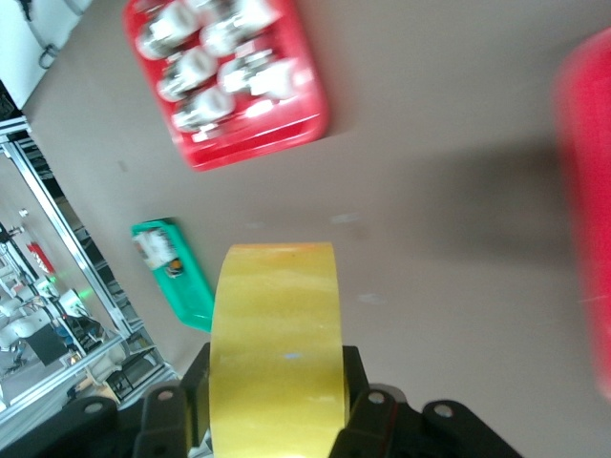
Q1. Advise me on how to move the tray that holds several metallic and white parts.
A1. Keep it level and lift it with support on both sides so the loose parts don't slide out.

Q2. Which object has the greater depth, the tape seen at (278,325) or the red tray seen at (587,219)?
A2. red tray

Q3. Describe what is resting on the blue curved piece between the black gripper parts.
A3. The curved piece between the black gripper parts is yellow, not blue, and nothing appears to be resting on it.

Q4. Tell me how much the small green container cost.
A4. Can't tell from the photo.

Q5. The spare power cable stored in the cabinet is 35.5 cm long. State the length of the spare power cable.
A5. 35.5 cm

